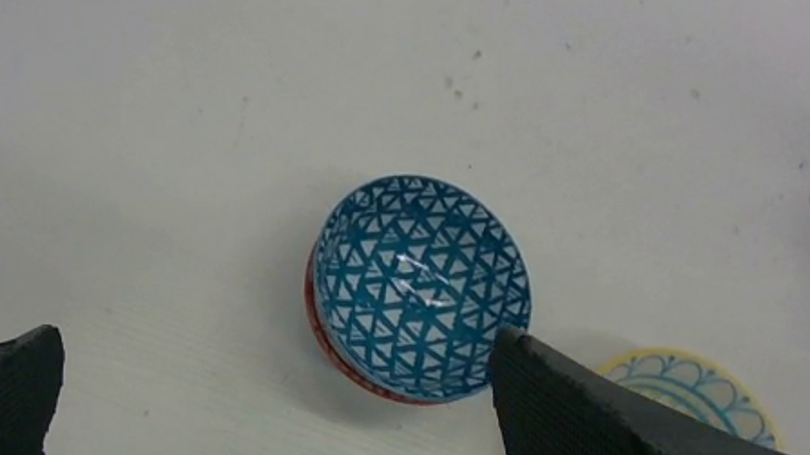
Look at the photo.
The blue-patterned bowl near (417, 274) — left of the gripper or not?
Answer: No.
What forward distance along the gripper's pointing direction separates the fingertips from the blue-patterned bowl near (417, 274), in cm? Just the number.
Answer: 18.1
